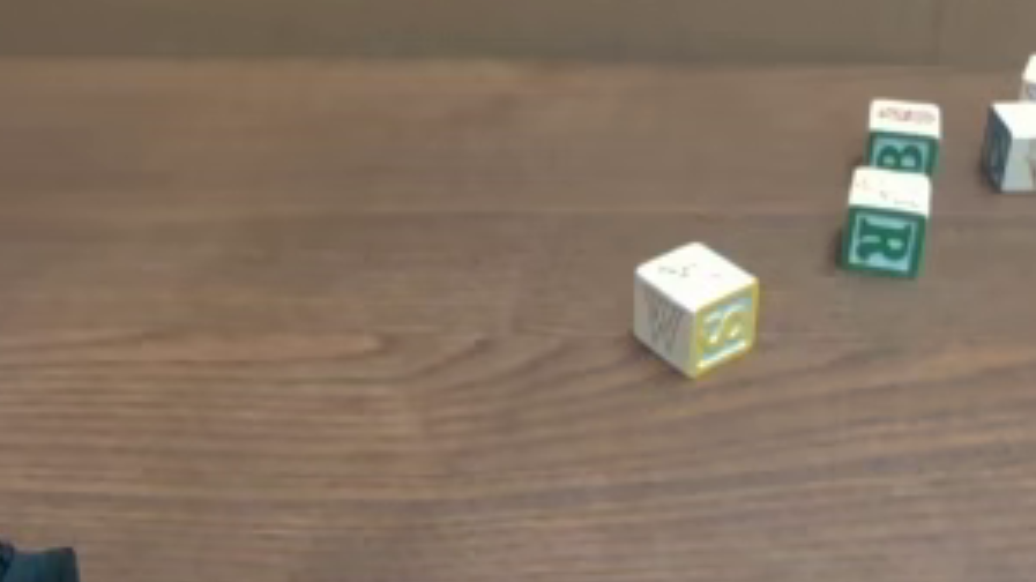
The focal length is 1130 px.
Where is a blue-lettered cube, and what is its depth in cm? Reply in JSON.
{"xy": [1027, 161], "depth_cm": 48.1}
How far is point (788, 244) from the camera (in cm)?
45.5
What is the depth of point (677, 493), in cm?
33.5
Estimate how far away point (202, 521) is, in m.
0.328
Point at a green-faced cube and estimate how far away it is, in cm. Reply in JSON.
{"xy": [888, 195], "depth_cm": 42.7}
